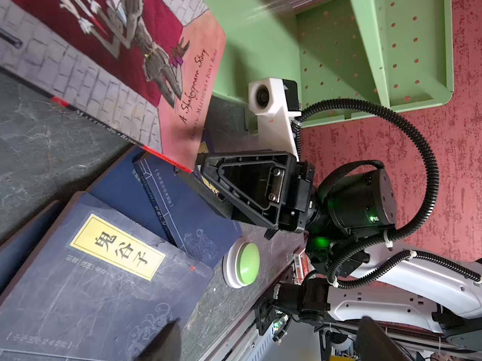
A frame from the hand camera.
(1) is the book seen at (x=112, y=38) on the right or left of the robot hand in this shot?
Solution: left
(2) From the camera's point of view, does the yellow label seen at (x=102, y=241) need to move closer or farther to get to the book?
Solution: closer
(3) quick one: does the yellow label have to move left or right to line up with the gripper?
Solution: right
(4) Hey, in this wrist-cam shot, is the yellow label down or up from the book?
Solution: down
